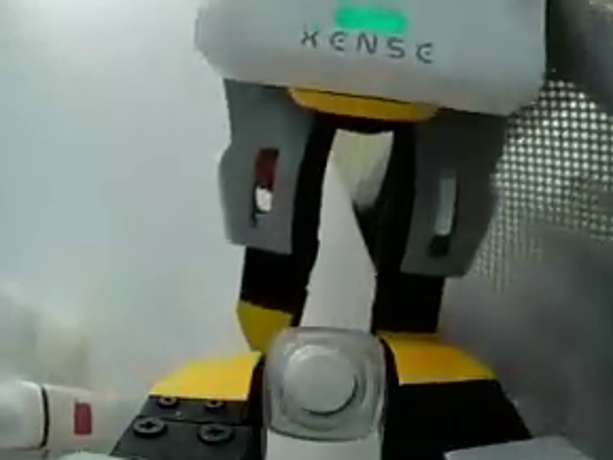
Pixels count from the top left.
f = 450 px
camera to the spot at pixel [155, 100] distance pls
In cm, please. around 30.3 centimetres
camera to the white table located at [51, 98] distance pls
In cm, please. around 31.1 centimetres
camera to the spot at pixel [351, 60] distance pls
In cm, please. around 6.0 centimetres
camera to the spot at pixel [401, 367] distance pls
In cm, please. around 9.9 centimetres
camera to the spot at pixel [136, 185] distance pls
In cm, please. around 27.6 centimetres
